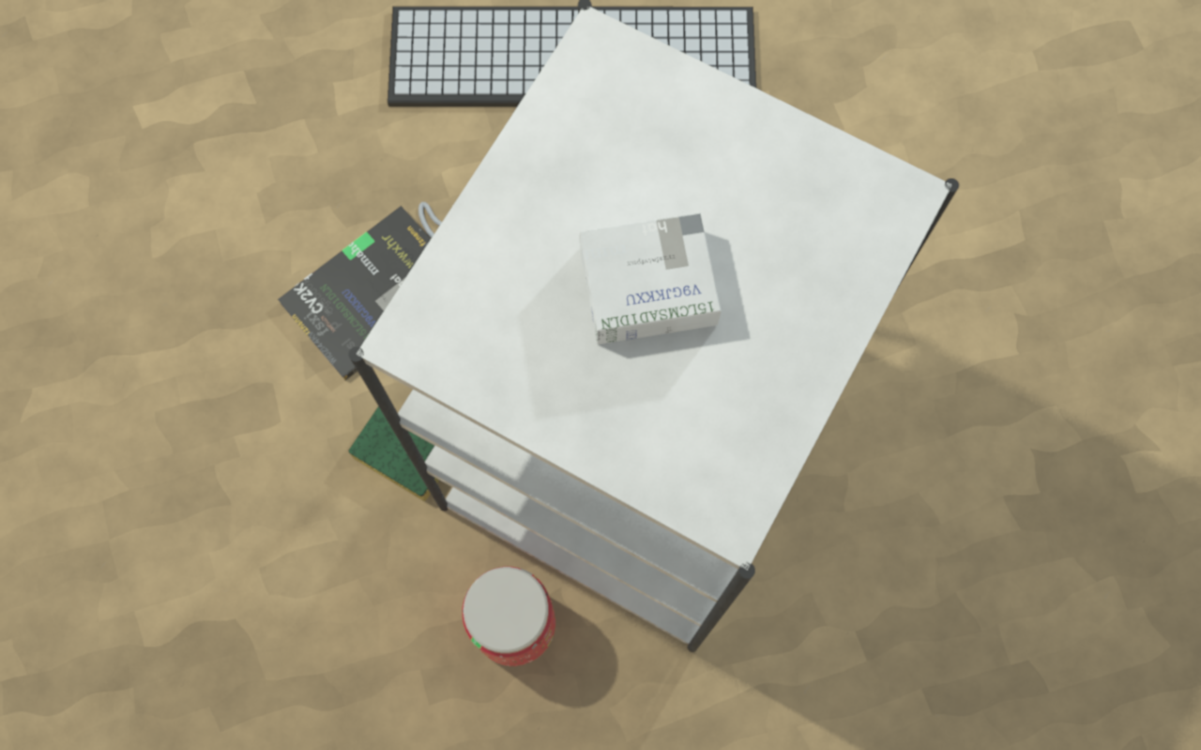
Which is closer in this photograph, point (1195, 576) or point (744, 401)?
point (744, 401)

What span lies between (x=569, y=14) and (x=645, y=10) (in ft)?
0.300

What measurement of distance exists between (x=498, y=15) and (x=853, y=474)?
26.91 inches

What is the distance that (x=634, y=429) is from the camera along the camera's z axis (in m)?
0.868

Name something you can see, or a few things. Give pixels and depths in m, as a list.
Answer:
- box (649, 278): 0.869 m
- book (356, 288): 1.442 m

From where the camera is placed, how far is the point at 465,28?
153.8 cm

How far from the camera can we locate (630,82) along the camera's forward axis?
946 millimetres

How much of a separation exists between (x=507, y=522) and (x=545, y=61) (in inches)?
21.71

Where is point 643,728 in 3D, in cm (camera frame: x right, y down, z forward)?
(4.3, 36.1, 131.5)

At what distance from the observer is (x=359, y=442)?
4.506 feet

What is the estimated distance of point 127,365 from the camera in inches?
56.32

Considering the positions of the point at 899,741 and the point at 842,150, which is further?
the point at 899,741

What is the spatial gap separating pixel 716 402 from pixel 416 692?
0.609 meters

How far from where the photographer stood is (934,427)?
1.410 m

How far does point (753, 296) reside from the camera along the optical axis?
89.6cm

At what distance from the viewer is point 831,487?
139.0 centimetres

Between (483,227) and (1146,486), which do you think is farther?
(1146,486)

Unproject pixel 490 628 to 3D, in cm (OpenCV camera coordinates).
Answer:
(-10.4, 24.0, 122.1)
